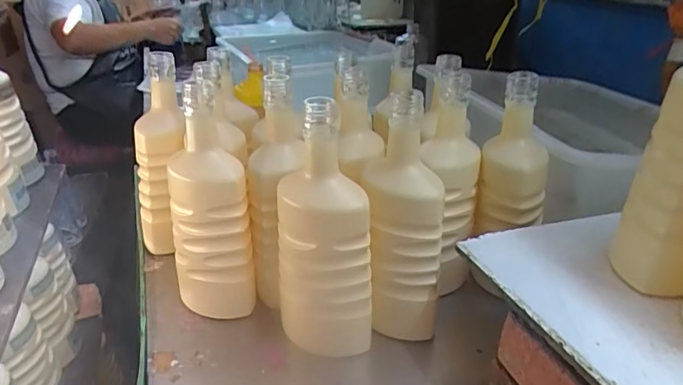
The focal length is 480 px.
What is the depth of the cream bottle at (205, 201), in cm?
53.0
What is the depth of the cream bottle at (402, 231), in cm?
48.6
